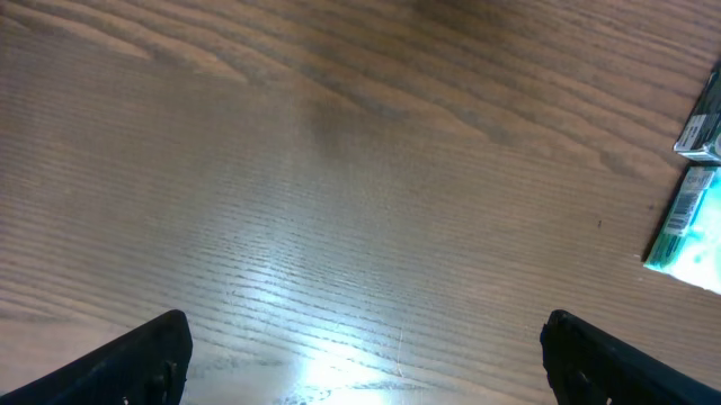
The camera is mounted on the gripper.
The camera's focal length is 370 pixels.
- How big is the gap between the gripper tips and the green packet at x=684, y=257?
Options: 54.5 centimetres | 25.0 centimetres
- 25.0 centimetres
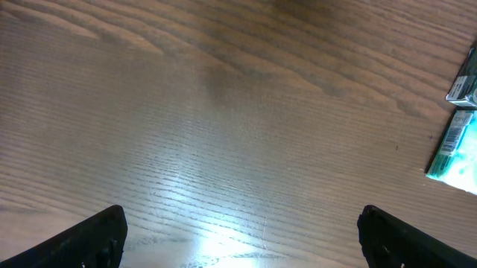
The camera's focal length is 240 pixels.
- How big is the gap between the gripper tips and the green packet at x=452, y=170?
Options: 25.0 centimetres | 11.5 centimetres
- 25.0 centimetres
